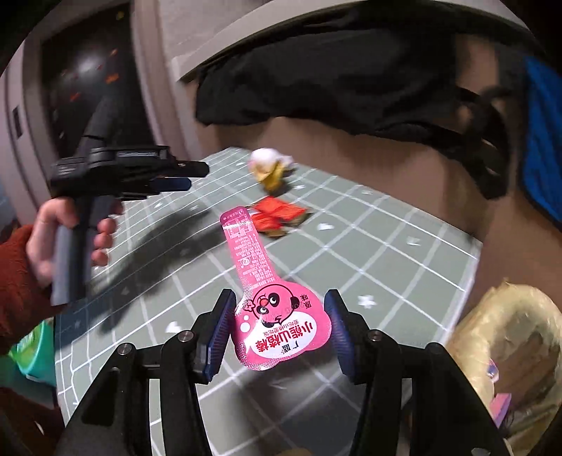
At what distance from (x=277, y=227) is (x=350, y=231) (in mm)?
85

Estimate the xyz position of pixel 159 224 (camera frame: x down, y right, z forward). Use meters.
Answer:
(-0.022, -0.195, 0.314)

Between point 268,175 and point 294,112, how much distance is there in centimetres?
15.0

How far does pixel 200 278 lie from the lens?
0.22 metres

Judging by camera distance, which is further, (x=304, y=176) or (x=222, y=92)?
(x=222, y=92)

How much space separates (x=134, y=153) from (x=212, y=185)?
241 millimetres

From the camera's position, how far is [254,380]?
0.13 meters

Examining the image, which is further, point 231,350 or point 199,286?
point 199,286

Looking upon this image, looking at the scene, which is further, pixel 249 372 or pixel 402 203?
pixel 402 203

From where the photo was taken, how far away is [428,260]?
0.618ft

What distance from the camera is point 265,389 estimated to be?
12.7cm

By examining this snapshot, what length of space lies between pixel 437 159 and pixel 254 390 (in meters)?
0.30

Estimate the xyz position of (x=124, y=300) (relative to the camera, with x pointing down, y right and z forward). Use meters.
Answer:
(0.076, -0.186, 0.202)

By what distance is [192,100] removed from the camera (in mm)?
656

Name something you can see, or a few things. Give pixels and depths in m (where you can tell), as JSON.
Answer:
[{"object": "crinkled tan bag", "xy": [509, 337]}, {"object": "pink lollipop wrapper", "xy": [270, 302], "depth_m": 0.107}, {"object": "white wad", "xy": [264, 156], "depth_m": 0.341}, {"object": "crumpled red wrapper", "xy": [278, 216], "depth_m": 0.269}, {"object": "tabletop", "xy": [369, 246], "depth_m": 0.220}]

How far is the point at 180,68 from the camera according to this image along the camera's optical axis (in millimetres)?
548

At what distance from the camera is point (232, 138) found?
0.57 meters

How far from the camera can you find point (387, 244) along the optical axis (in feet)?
0.71
